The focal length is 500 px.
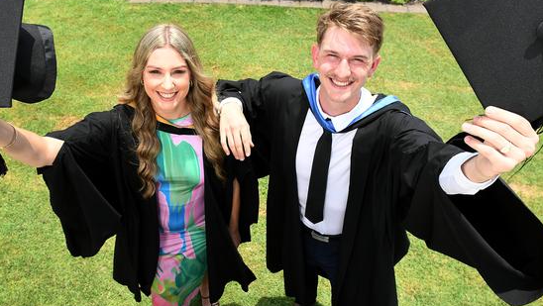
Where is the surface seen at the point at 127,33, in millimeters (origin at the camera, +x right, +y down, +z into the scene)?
(-1940, -1614, 6672)

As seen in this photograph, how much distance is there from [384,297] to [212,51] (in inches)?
178

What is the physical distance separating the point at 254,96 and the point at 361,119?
653 mm

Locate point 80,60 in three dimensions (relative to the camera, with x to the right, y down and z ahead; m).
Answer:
(-2.36, -1.14, 6.14)

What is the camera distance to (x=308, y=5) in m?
7.62

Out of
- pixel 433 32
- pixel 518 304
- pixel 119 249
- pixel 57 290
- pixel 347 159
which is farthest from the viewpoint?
pixel 433 32

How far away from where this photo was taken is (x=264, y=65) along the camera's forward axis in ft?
20.2

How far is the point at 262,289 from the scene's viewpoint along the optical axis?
12.4 ft

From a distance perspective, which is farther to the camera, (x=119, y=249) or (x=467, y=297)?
(x=467, y=297)

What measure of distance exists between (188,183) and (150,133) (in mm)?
331

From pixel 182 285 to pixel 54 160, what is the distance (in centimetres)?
110

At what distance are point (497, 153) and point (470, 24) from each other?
0.54m

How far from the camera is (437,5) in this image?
5.96 ft

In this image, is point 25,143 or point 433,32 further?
point 433,32

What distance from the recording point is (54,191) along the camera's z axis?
7.92ft

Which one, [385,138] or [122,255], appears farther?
[122,255]

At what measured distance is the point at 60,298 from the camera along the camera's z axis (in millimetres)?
3632

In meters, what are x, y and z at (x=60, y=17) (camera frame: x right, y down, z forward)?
(-2.96, -1.91, 6.97)

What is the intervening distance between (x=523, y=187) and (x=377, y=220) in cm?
294

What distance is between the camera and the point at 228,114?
2462 millimetres

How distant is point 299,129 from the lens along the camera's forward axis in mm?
2444

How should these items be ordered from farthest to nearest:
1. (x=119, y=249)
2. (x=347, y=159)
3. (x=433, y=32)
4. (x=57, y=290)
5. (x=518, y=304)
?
1. (x=433, y=32)
2. (x=57, y=290)
3. (x=119, y=249)
4. (x=347, y=159)
5. (x=518, y=304)

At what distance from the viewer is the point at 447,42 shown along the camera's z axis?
1835 millimetres
